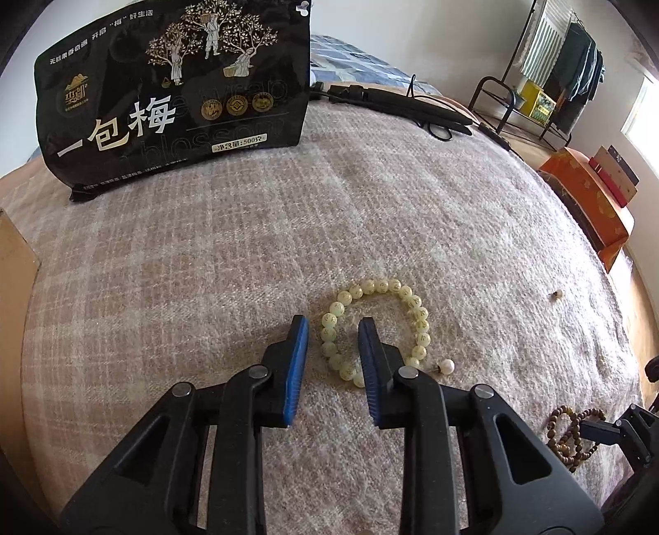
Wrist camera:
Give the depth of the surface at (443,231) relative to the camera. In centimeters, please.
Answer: Looks like 17.4 centimeters.
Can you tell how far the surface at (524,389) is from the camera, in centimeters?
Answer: Maybe 11.2 centimeters.
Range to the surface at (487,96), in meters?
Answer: I'd say 1.447 meters.
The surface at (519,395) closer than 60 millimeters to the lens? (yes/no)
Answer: no
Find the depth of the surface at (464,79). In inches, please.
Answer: Roughly 54.8 inches from the viewpoint.
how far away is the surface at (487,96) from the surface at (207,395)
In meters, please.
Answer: That's roughly 2.337 meters.
